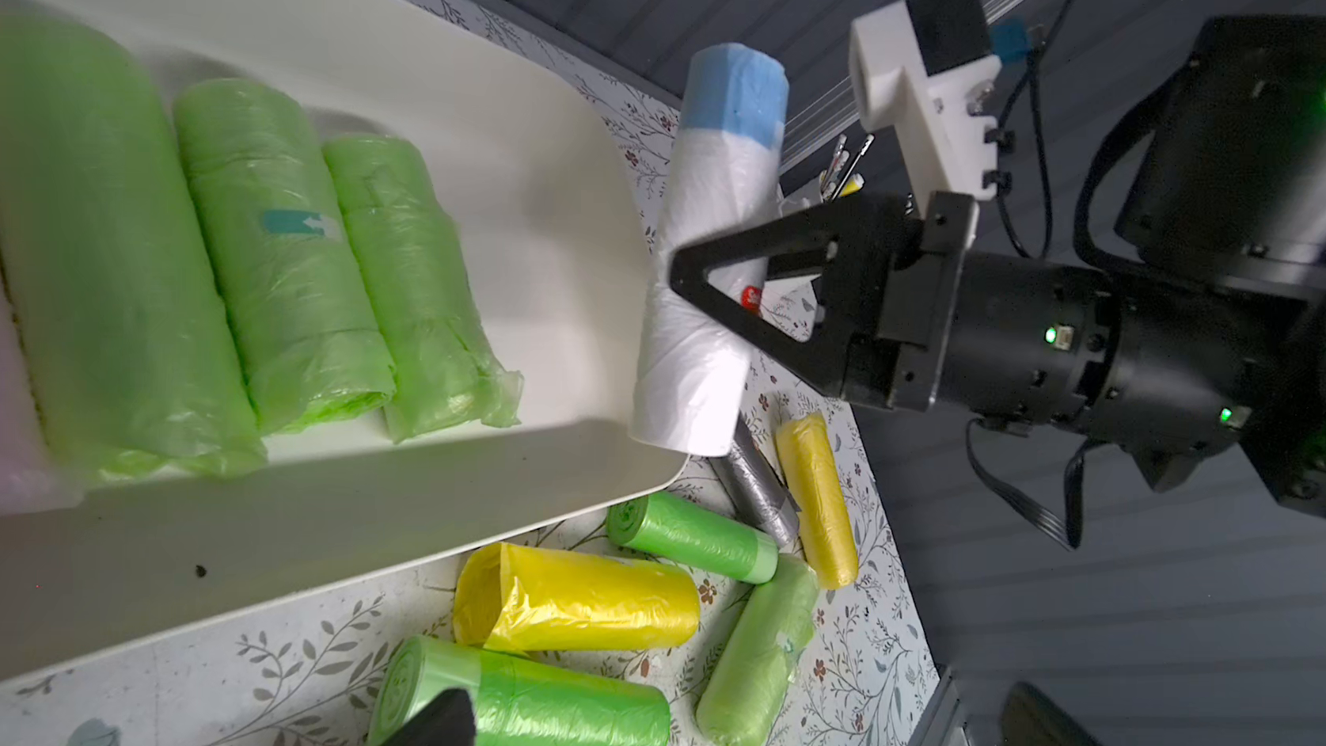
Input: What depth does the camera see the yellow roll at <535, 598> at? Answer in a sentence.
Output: The distance from the camera to the yellow roll at <535, 598> is 25.7 centimetres.
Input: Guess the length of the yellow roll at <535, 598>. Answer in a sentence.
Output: The actual length of the yellow roll at <535, 598> is close to 14.2 centimetres.
